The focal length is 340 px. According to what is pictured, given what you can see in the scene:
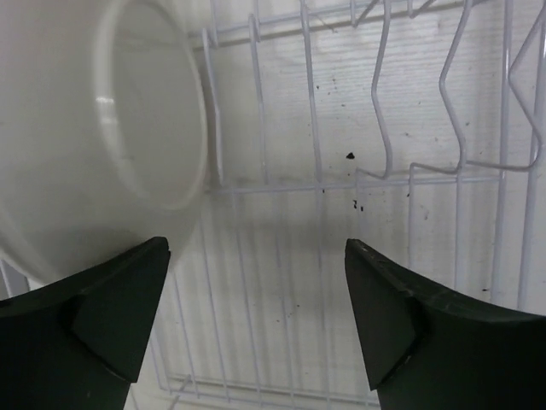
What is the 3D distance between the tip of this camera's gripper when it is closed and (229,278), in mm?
151

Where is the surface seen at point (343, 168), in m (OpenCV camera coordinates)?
(0.056, -0.029, 0.243)

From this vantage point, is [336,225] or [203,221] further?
[203,221]

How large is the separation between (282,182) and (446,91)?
0.12 m

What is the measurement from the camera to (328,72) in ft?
0.76

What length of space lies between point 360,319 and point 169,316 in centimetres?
24.2

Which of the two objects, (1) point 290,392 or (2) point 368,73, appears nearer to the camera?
(2) point 368,73

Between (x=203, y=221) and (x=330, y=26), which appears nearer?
(x=330, y=26)

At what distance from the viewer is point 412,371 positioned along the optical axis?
0.263ft

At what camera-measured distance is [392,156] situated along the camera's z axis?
9.16 inches

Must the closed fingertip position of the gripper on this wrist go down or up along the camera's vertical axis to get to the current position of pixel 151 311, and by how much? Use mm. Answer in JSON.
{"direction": "down", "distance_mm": 24}

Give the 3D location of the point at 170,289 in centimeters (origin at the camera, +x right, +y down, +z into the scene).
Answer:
(-9.0, 7.5, 31.2)

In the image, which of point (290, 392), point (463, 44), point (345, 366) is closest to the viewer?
point (463, 44)

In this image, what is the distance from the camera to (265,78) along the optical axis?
24.3cm

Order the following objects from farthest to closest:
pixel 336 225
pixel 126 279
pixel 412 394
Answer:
pixel 336 225 > pixel 126 279 > pixel 412 394

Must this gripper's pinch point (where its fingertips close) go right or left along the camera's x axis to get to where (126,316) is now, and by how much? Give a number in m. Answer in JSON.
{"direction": "left", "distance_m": 0.040}

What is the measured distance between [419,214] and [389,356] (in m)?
0.16

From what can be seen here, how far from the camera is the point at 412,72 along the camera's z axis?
217mm

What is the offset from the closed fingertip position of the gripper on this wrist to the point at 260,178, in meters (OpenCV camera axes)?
(0.001, -0.040, 0.112)

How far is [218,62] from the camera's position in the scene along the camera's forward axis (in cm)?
24.9

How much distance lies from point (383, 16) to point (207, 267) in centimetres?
23.1

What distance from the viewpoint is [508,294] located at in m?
0.23

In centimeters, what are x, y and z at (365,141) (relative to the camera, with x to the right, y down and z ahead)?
(7.0, -4.7, 23.5)

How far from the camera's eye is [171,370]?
1.105ft

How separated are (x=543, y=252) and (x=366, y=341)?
182mm

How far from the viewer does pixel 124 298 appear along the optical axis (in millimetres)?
106

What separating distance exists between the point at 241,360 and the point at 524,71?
0.31 metres
